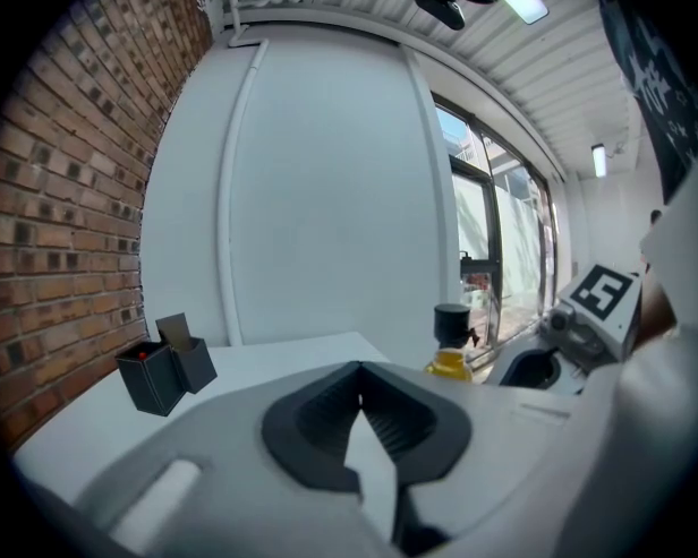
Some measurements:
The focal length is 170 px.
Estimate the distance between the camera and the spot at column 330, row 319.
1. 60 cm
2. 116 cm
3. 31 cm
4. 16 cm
1.
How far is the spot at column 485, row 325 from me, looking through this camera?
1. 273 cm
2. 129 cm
2.
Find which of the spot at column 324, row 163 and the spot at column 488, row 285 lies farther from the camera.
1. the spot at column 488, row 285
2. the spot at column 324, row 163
1.
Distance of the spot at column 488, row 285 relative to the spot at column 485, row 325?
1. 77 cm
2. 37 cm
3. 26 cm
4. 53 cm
2.
